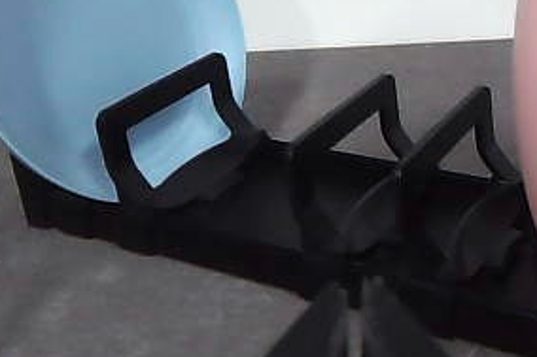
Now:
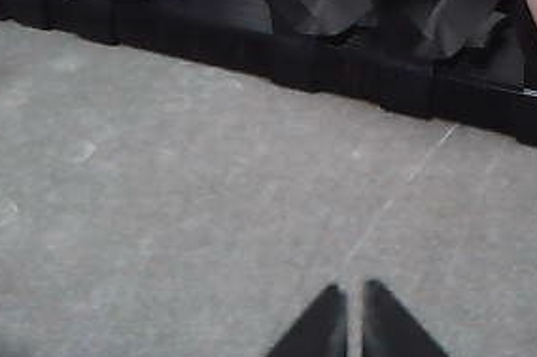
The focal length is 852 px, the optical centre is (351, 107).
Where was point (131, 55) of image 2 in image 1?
[166, 266]
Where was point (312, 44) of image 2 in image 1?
[340, 261]
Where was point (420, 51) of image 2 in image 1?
[442, 273]
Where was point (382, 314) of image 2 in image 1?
on the gripper
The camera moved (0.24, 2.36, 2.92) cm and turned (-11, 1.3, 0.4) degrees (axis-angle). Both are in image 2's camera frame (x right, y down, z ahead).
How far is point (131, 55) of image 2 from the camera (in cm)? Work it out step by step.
In image 1: (166, 266)
Lens distortion: small
Without the rotation = (166, 266) rotated by (11, -1.3, -0.4) degrees = (149, 102)
Disparity in y = 102 - 55 = 47 px
Pixels from centre = 102 - 107 = -5 px
Depth = (focal length * move down - pixels from centre * move ahead) / disparity = (852 * 2.36 - (-5) * 2.92) / 47 = (2010.72 - (-14.6)) / 47 = 2025.32 / 47 = 43.1 cm
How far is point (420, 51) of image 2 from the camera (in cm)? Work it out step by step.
In image 1: (442, 273)
Lens distortion: small
Without the rotation = (442, 273) rotated by (11, -1.3, -0.4) degrees = (422, 107)
Disparity in y = 107 - 51 = 56 px
Pixels from centre = 107 - 107 = 0 px
Depth = (focal length * move down - pixels from centre * move ahead) / disparity = (852 * 2.36 - 0 * 2.92) / 56 = (2010.72 - 0) / 56 = 2010.72 / 56 = 35.9 cm
